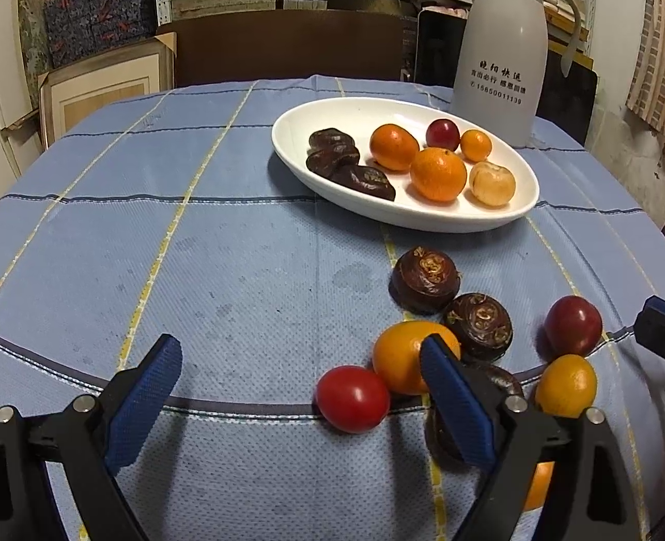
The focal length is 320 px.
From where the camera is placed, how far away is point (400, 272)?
0.18 m

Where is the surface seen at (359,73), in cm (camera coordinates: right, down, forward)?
(11.6, -71.0, 99.5)

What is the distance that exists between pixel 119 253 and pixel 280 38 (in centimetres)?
104.1

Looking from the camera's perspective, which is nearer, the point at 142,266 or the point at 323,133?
the point at 142,266

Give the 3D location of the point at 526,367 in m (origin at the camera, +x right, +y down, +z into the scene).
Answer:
(0.116, 0.058, 0.157)

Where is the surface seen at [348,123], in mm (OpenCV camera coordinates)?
(21, -168, 340)

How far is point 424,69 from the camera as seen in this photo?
3.193ft

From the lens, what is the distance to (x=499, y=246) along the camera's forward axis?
9.00 inches

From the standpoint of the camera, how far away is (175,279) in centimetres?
18.3

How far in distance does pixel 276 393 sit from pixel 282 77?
111.7 cm

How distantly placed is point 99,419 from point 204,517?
0.241 ft

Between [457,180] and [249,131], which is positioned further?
[249,131]

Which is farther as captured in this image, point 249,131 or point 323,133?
point 249,131

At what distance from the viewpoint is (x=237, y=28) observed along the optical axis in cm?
82.2

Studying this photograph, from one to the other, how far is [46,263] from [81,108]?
114.3 cm

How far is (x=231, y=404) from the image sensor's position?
0.442ft

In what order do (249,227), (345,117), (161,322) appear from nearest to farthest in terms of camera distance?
(161,322) → (249,227) → (345,117)

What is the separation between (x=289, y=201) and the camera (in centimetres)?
24.4

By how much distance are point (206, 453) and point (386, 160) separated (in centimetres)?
25.0

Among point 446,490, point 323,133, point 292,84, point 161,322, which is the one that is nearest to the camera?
point 446,490

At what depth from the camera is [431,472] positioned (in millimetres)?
118

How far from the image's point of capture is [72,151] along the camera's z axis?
0.30 m

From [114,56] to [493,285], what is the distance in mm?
1305
